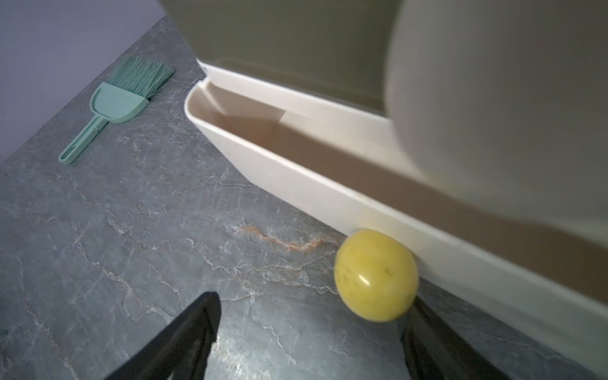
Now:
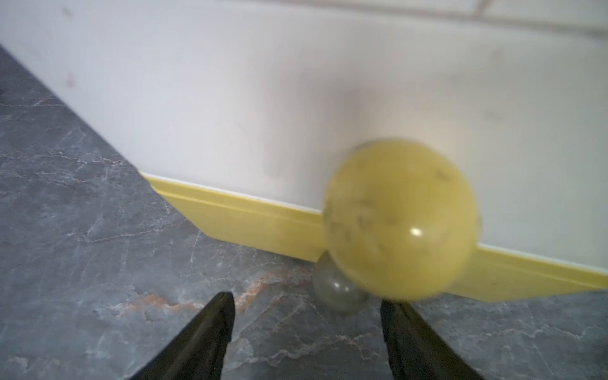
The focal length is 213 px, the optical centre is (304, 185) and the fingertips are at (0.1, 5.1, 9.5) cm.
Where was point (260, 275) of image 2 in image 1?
[320, 234]
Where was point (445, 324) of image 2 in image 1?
[459, 316]
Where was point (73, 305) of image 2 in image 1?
[213, 219]
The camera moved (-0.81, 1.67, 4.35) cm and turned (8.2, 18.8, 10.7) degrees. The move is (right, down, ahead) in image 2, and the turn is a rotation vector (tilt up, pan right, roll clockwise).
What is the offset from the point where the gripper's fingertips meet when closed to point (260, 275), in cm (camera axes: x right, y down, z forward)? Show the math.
Same point in image 1: (320, 234)
Lens distortion: small
Corrected for the turn = (320, 234) rotated by (-8.2, -18.8, -10.7) degrees = (261, 272)
Shift in y = 272 - 275 = -3 px, too small to triangulate
Depth ~ 13.8 cm
Right of the camera ~ -2.9 cm
Down from the camera ~ 5.5 cm
From the fingertips = (right, down, depth) - fingertips = (-2.9, 5.5, 13.8) - (0.1, 5.1, 9.5) = (-3.0, 0.4, 4.3) cm
Between the fingers? no
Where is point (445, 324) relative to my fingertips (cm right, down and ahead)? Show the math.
Same point in image 1: (459, 316)
Lens distortion: small
Corrected for the turn = (459, 316) rotated by (-8.2, -18.8, -10.7) degrees = (399, 310)
Shift in x = 399 - 445 = -46 px
Pixels from centre = 399 - 304 = 95 px
Depth = (focal length * move right - pixels from centre * move ahead) / shift = (213 * (-0.81) - 95 * 4.35) / (-46) = (-172.53 - 413.25) / (-46) = -585.78 / (-46) = 12.7 cm
Right of the camera ~ 8.4 cm
Down from the camera ~ 7.8 cm
From the fingertips = (right, down, depth) - fingertips = (8.4, 7.8, 12.7) - (0.1, 5.1, 9.5) = (8.3, 2.7, 3.2) cm
Between the fingers? no
